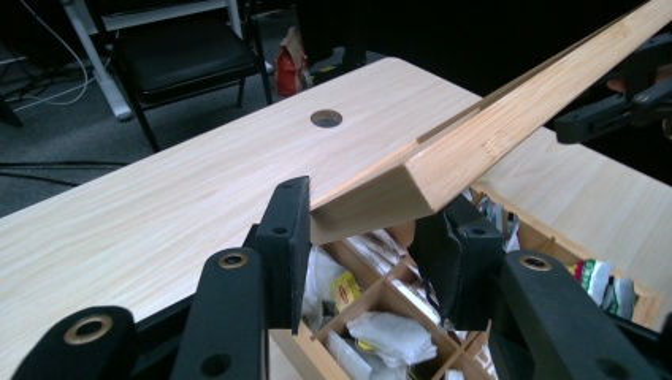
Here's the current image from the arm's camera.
What is the distance between the camera and point x=240, y=48? Answer in cm. No need to be exact. Number only. Answer: 115
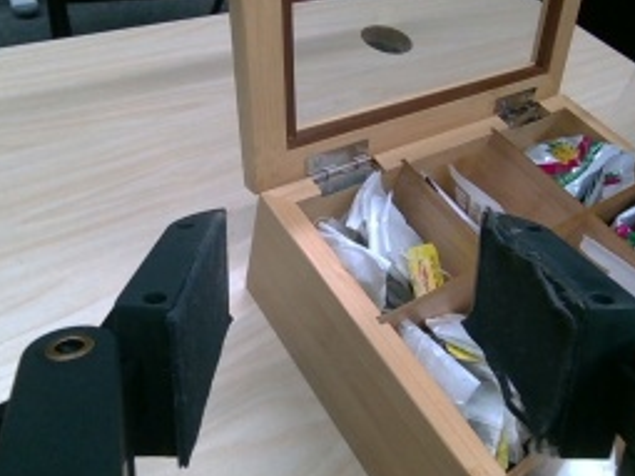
What is the distance between the camera and point x=158, y=302? Answer in cm. No need to be exact. Number only. Answer: 8
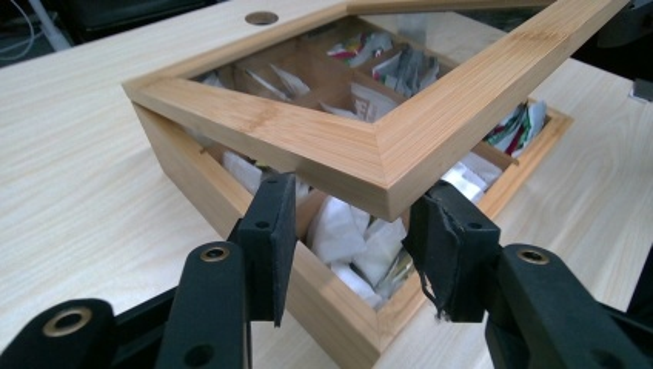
What is the distance between the camera and point x=445, y=106? Answer in cm. No need to be exact. Number only. Answer: 10
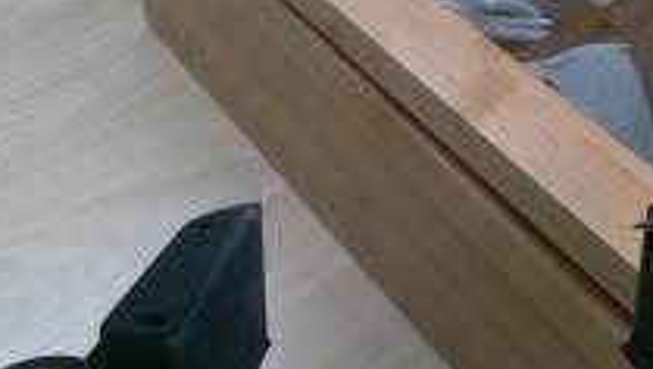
What is the distance between the camera and point x=513, y=223? Answer in cm. No need to be exact. Number only. Answer: 15
